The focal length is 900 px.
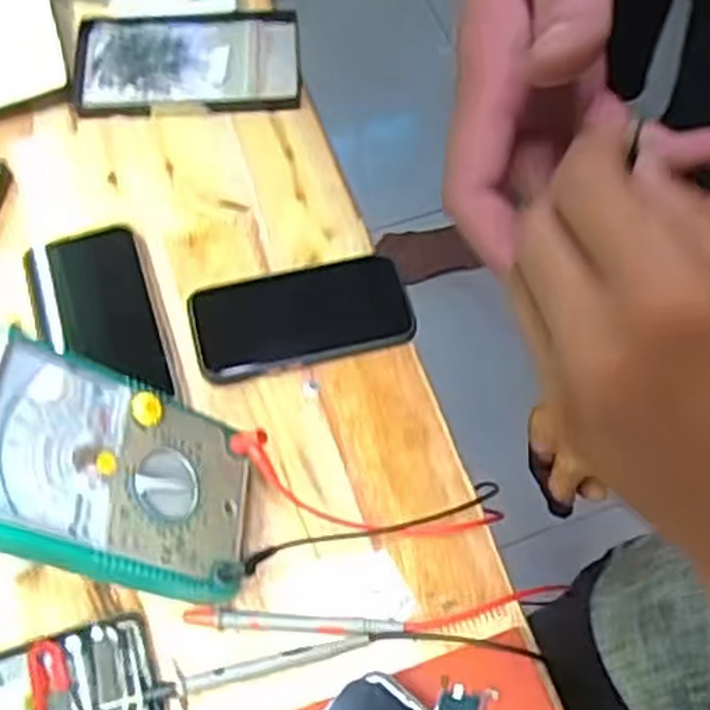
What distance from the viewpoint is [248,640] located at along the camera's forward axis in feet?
1.718

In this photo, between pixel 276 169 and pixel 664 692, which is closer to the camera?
pixel 664 692

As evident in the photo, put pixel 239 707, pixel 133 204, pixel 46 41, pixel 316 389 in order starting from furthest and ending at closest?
pixel 46 41 > pixel 133 204 > pixel 316 389 > pixel 239 707

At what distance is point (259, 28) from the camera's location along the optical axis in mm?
774

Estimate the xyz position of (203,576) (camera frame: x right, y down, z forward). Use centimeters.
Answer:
(-8.5, 12.5, 50.5)

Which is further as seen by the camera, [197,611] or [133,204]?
[133,204]

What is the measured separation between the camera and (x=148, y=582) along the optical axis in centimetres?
48.6

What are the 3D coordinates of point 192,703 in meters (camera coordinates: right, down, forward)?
(-0.092, 0.198, 0.505)

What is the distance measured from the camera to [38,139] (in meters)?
0.750

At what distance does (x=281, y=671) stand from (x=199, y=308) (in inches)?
10.07

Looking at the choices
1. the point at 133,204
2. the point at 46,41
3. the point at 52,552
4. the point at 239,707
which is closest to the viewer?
the point at 52,552

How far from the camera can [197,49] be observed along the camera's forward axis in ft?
2.539

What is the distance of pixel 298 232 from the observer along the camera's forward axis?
681 mm

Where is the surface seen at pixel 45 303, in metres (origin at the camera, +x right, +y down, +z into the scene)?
(-0.217, -0.034, 0.656)

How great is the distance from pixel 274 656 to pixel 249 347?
211mm

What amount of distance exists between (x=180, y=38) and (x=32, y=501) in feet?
1.529

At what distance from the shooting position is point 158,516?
496mm

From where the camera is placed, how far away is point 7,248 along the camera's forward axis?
2.237 ft

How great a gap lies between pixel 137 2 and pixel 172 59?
0.081 meters

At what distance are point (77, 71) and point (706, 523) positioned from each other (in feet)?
2.315

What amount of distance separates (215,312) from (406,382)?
0.463ft

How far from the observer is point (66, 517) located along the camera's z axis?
45.7 cm

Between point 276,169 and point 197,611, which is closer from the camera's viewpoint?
point 197,611
